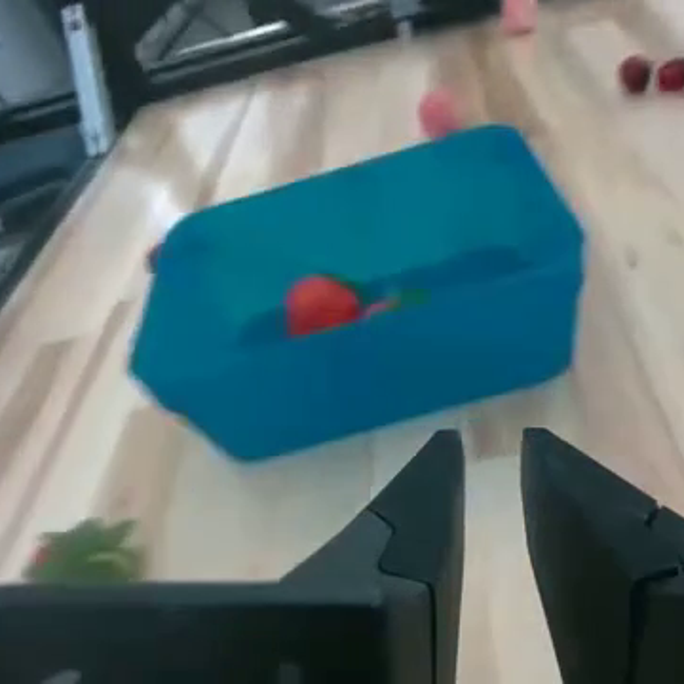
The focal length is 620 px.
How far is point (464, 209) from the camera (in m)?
0.34
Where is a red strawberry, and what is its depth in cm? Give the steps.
Pixel: (323, 303)
Endpoints: (287, 310), (353, 292)
Size in pixels = sqrt((353 - 287)^2 + (310 - 292)^2) = 68 px
Real size: about 3.3 cm
Distance = focal length * real size / size in pixels = 620 * 3.3 / 68 = 30.1 cm
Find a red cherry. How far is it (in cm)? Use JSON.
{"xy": [635, 65], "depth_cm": 43.6}
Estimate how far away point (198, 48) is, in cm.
71.0
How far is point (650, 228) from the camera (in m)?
0.33
